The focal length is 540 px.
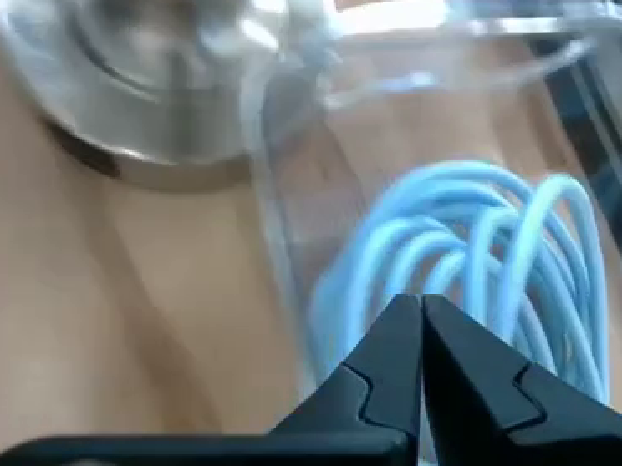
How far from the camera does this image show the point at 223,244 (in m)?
0.234

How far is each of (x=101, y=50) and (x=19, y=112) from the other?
0.174 ft

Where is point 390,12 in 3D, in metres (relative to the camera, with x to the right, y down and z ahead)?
(0.041, -0.113, 0.276)

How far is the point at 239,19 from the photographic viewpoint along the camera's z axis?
0.675 ft

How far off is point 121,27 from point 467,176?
0.138m

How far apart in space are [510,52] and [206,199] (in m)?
0.179

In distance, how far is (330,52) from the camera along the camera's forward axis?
0.228m

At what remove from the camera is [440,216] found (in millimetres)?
213

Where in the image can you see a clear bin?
(517, 34)

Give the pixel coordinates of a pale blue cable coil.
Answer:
[492, 269]

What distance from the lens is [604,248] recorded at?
27.1 centimetres

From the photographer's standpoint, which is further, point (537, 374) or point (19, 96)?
point (19, 96)

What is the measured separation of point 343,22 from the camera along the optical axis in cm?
26.8

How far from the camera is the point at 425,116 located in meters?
0.267

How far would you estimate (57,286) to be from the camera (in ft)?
0.716

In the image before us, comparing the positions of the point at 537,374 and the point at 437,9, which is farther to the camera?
the point at 437,9

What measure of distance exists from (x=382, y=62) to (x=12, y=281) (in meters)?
0.185

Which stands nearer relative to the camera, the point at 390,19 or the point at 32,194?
the point at 32,194

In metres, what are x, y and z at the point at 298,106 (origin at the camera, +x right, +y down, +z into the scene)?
(-0.004, -0.050, 0.219)
